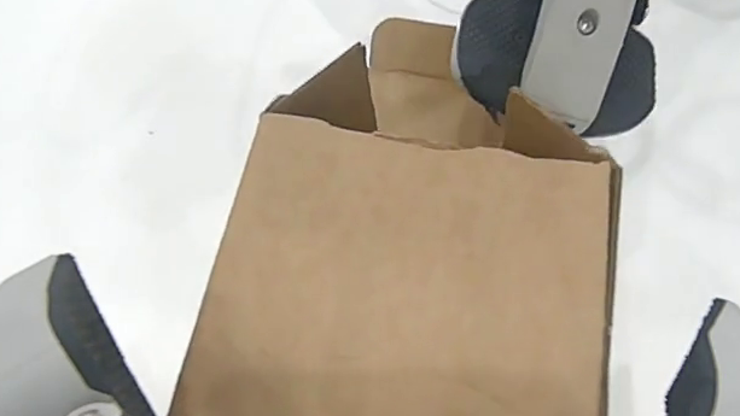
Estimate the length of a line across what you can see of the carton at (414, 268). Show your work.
Actual size ≈ 8.0 cm
Opposite edges: (223, 234), (611, 303)
Size in pixels = √((611 - 223)² + (303 - 234)²) = 394 px
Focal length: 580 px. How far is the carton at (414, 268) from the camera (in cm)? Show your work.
Depth = focal length · actual size / size in pixels = 580 · 8.0 / 394 = 11.8 cm
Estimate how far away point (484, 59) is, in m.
0.162
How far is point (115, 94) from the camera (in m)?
0.236
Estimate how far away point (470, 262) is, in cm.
11.5
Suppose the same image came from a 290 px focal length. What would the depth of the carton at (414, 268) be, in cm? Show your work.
Depth = focal length · actual size / size in pixels = 290 · 8.0 / 394 = 5.9 cm
